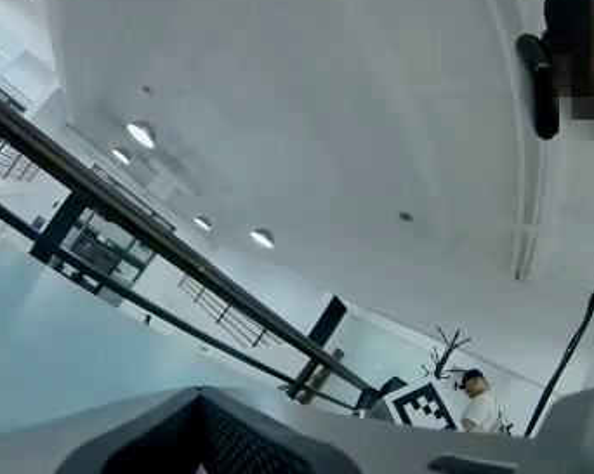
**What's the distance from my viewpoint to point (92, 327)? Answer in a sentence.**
The z-distance from the camera to point (92, 327) is 0.38 meters.

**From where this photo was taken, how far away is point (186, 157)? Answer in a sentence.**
The distance between the lens and point (186, 157) is 4.52 meters.

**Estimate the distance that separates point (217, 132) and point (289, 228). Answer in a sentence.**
The 3D distance between point (217, 132) and point (289, 228) comes to 2.21 meters.

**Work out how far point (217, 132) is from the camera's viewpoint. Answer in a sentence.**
In this image, the depth of point (217, 132) is roughly 3.78 meters.

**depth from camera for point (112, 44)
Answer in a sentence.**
The range from the camera to point (112, 44) is 2.41 meters.

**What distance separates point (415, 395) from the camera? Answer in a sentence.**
Point (415, 395) lies at roughly 0.23 meters from the camera.

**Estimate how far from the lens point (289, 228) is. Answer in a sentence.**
The picture puts point (289, 228) at a depth of 5.11 meters.

